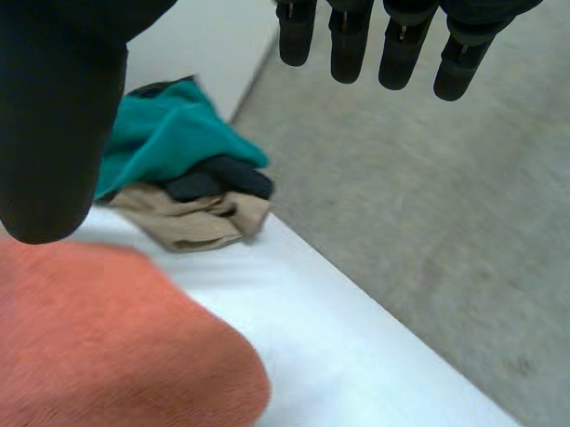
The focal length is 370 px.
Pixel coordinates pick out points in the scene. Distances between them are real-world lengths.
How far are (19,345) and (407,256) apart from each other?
0.585 metres

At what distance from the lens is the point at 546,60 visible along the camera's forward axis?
571 mm

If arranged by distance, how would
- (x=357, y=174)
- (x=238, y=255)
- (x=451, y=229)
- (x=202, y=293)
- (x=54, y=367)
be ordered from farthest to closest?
(x=357, y=174) > (x=451, y=229) > (x=238, y=255) > (x=202, y=293) > (x=54, y=367)

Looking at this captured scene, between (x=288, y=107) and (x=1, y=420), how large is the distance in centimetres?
77.1

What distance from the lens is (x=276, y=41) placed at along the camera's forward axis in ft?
2.912

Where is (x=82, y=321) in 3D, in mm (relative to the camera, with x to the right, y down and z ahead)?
(-142, 75, 252)

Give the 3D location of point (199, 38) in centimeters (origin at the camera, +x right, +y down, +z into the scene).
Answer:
(-18.2, -37.3, 77.3)

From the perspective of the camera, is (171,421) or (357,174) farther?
(357,174)

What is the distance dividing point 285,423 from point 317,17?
82.0 centimetres

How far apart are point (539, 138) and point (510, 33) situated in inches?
7.36

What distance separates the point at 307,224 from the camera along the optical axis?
2.583 ft

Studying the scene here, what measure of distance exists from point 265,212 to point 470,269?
350 millimetres

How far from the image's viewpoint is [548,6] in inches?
22.71

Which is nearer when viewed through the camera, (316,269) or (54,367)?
(54,367)

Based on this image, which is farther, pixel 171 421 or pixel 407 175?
pixel 407 175

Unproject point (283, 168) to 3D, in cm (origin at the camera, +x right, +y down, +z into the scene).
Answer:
(-0.4, -10.2, 84.0)

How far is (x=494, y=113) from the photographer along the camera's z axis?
0.605 meters

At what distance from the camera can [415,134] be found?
2.216 ft

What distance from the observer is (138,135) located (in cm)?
47.0

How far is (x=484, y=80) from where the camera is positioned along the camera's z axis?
0.617m

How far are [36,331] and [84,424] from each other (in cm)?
7.2

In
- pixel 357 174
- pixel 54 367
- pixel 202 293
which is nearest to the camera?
pixel 54 367

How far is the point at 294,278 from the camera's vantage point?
552 millimetres
